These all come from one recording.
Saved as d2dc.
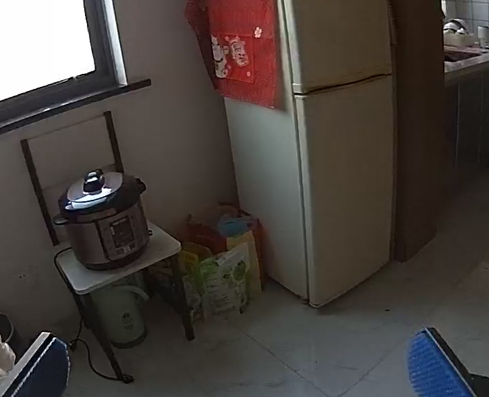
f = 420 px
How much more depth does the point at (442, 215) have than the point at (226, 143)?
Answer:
1.0 ft
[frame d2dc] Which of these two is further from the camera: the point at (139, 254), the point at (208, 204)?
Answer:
The point at (208, 204)
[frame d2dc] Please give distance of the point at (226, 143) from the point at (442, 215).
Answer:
4.2 ft
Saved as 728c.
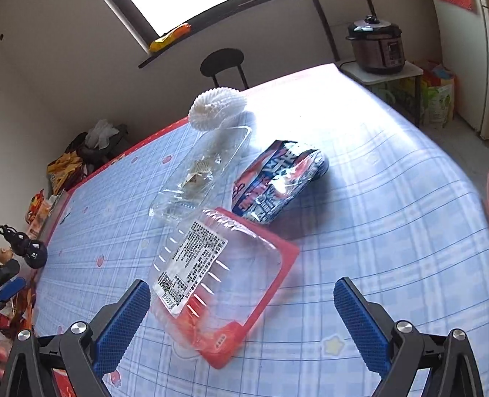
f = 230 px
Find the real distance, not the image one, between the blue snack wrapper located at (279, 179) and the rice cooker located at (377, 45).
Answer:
3.3 ft
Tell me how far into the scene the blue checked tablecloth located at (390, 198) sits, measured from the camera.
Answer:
0.6 ft
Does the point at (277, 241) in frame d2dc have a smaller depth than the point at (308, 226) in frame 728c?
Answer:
No
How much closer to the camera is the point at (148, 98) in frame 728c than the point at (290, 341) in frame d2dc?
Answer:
0.9 ft
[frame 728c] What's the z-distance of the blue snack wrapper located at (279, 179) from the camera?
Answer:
0.8 ft
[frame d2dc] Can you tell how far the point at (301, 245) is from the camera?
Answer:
5.2 ft
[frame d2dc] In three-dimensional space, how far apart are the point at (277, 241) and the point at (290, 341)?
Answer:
1.3 ft
